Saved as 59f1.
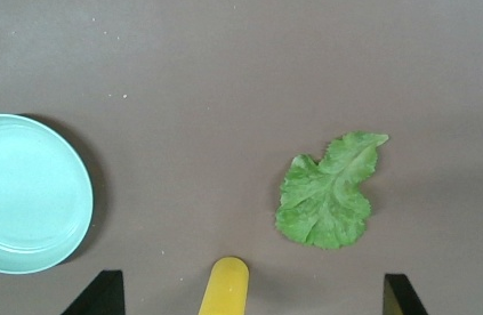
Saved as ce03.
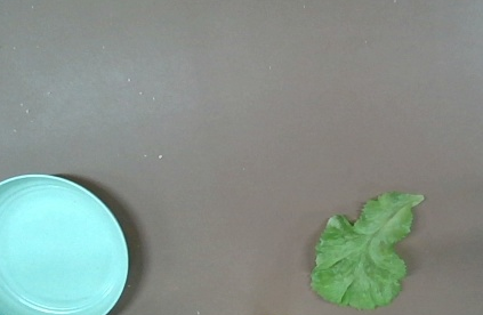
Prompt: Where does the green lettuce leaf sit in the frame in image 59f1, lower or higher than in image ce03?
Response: Higher

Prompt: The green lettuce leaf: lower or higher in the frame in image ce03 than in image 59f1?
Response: Lower

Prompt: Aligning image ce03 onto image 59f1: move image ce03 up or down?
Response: Up

